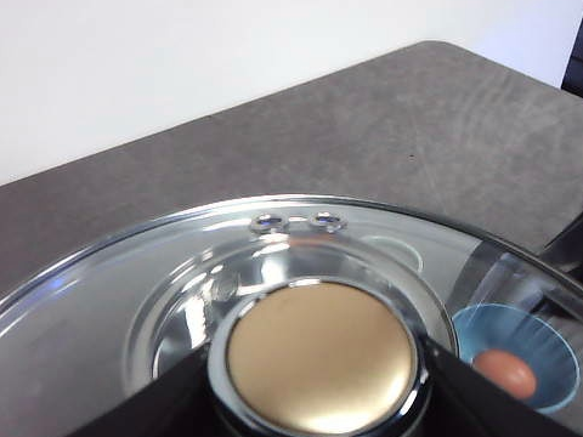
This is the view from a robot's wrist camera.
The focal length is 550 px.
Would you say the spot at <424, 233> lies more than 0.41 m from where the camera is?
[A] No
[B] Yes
[A]
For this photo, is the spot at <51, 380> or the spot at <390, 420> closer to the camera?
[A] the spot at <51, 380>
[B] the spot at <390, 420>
[B]
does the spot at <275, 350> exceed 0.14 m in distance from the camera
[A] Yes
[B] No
[B]
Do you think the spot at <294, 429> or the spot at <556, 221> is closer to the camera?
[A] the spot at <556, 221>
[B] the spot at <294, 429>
[B]
